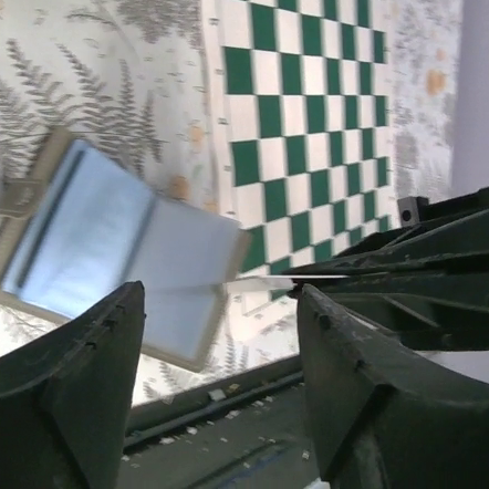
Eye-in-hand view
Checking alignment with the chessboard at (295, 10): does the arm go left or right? right
